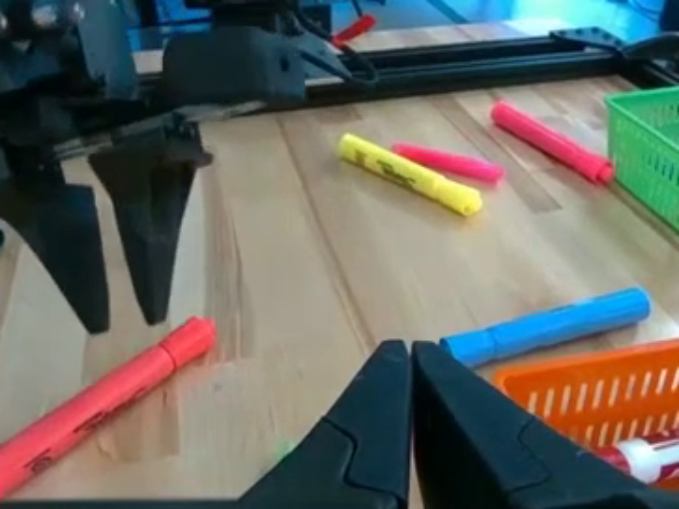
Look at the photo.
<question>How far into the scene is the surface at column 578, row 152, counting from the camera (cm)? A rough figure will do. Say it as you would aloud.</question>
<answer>forty-five centimetres</answer>
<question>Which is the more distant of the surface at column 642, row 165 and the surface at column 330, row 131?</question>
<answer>the surface at column 330, row 131</answer>
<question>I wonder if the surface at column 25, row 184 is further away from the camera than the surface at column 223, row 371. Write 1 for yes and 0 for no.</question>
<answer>0</answer>
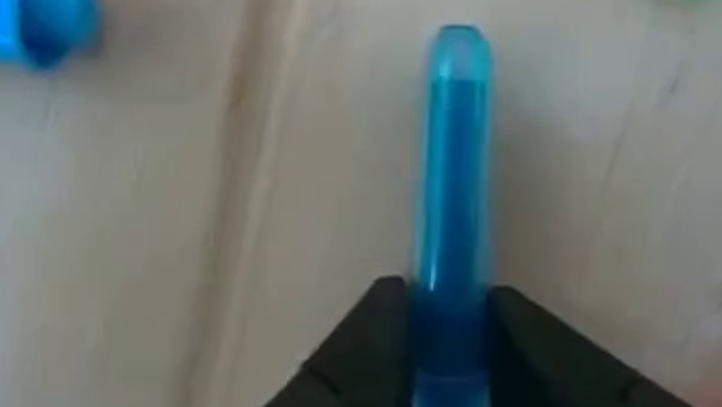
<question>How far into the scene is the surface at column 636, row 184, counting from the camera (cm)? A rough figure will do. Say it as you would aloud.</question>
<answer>ten centimetres</answer>
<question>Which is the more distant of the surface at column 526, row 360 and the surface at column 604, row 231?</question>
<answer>the surface at column 604, row 231</answer>
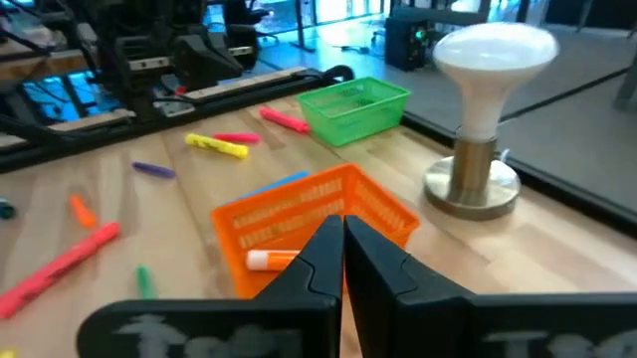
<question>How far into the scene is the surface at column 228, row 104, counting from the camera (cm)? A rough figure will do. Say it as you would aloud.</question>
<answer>sixty-four centimetres</answer>
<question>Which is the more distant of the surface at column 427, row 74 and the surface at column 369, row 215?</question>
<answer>the surface at column 427, row 74</answer>
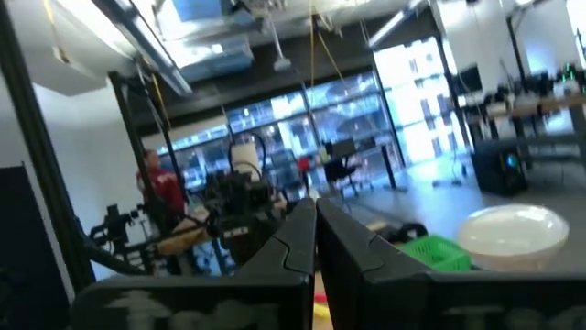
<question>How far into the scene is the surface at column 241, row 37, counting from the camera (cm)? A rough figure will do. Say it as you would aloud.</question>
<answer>four hundred seven centimetres</answer>
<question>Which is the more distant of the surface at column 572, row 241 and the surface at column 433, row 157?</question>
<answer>the surface at column 433, row 157</answer>
